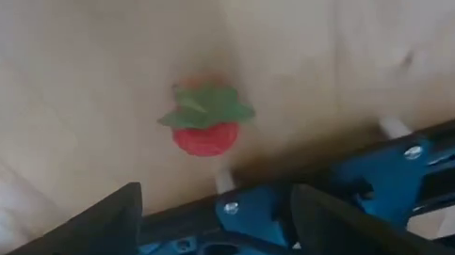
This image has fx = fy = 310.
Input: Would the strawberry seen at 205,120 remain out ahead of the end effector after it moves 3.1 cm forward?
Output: yep
